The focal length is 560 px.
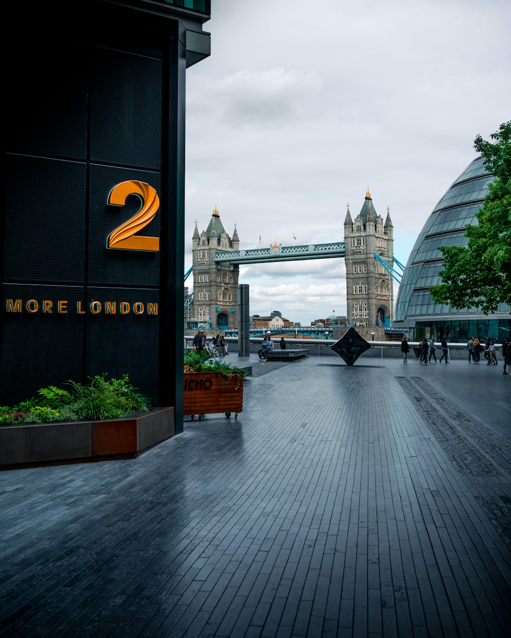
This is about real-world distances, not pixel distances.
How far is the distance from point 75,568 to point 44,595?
469 mm

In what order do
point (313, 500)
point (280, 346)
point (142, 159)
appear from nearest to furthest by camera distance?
1. point (313, 500)
2. point (142, 159)
3. point (280, 346)

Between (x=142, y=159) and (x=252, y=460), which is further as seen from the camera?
(x=142, y=159)

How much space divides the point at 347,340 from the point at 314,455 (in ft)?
69.8

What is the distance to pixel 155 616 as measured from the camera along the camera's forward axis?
4027 mm

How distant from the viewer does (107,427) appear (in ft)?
28.0

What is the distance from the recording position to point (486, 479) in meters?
7.57

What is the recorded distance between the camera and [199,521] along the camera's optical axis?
591cm

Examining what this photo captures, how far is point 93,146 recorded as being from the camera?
996 cm

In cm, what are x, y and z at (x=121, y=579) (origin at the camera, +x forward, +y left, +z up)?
(460, 109, -213)

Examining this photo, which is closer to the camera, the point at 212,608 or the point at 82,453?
the point at 212,608

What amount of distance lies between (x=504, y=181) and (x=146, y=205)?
642 inches

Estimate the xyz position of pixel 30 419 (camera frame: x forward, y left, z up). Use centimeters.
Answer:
(835, 334, -150)

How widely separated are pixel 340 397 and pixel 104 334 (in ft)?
27.3

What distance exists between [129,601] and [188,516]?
1824mm

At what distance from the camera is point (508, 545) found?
5.26m

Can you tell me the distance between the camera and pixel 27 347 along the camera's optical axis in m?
9.25

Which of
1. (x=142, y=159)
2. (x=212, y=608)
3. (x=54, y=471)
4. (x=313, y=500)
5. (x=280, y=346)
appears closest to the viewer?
(x=212, y=608)

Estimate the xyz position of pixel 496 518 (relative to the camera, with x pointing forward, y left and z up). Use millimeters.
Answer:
(6000, -2577, -2130)

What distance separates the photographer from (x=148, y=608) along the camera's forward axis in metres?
4.14

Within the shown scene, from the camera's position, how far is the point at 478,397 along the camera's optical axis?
16469 mm

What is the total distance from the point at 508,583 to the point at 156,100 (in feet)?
31.8

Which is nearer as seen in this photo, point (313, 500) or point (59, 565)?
point (59, 565)
